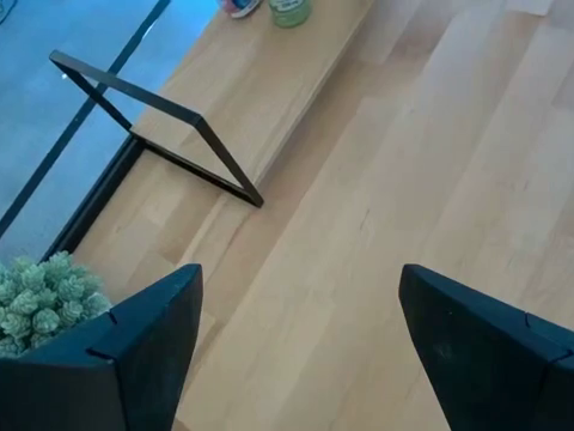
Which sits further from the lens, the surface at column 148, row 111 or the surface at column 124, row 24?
surface at column 124, row 24

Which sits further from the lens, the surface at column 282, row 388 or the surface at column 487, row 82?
surface at column 487, row 82

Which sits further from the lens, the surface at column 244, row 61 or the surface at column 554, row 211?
surface at column 244, row 61

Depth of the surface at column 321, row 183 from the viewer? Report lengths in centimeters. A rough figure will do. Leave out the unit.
46

